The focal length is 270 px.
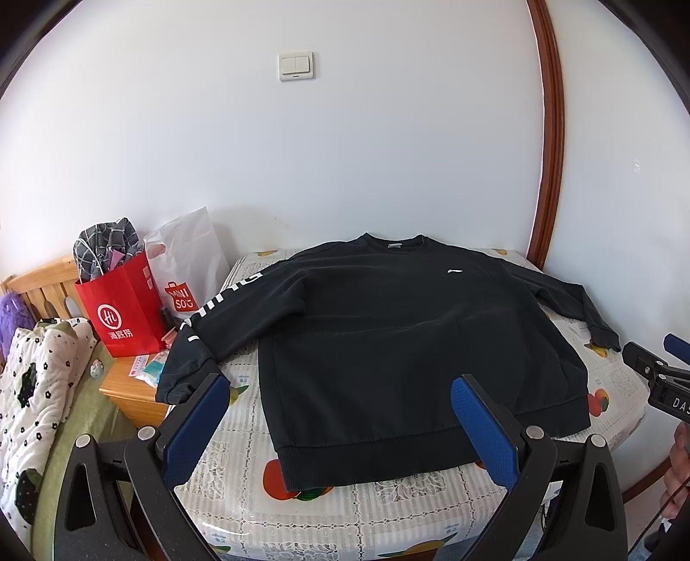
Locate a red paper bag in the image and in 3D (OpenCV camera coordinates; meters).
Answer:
(123, 310), at (-0.576, 0.031, 0.526)

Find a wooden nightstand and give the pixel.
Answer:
(129, 397)

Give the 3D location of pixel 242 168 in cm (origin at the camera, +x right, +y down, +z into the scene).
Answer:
(-26.2, -34.6, 61.1)

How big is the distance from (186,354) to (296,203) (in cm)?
47.9

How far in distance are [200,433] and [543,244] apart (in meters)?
1.04

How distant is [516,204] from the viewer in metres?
0.70

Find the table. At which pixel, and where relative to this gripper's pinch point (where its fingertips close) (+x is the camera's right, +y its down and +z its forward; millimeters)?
(241, 436), offset (-124, 137, 154)

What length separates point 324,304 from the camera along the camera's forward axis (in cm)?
49.2

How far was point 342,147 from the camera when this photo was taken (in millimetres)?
606

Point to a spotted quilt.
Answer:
[39, 397]

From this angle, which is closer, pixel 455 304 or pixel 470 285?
pixel 455 304

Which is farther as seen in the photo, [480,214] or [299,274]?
[480,214]

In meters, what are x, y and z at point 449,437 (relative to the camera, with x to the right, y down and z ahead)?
(0.130, 0.165, 0.268)

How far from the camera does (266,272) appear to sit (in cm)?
61.1

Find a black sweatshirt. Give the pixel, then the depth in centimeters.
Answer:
(388, 336), 41.1 centimeters

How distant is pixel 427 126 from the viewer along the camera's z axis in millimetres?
578

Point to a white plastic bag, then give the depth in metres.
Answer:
[189,263], 0.604 metres

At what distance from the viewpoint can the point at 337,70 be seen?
0.49 m

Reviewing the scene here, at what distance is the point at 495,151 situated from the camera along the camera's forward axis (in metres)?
0.61

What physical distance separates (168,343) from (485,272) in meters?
0.88

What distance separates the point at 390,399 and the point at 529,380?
0.729ft

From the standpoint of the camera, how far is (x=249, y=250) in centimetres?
73.7
